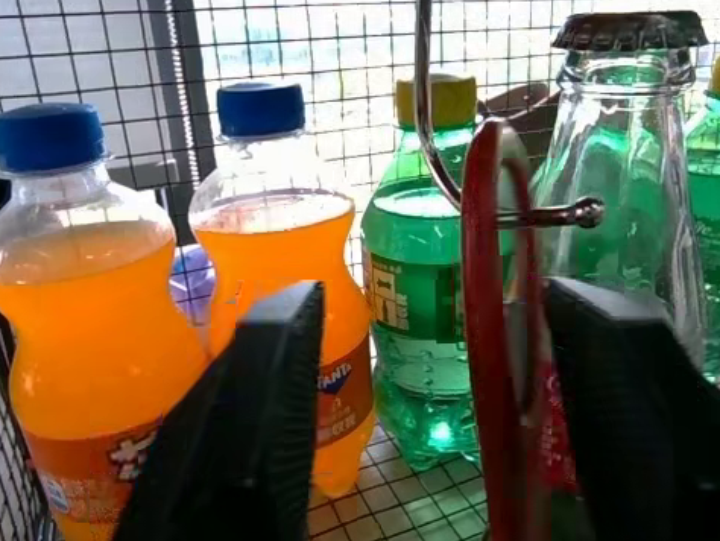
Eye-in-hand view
the spot at (149,330) z distance from camera ... 0.193 m
line length the spot at (383,218) to the spot at (670,347) ... 0.162 m
depth reading for the spot at (242,292) ... 0.212 m
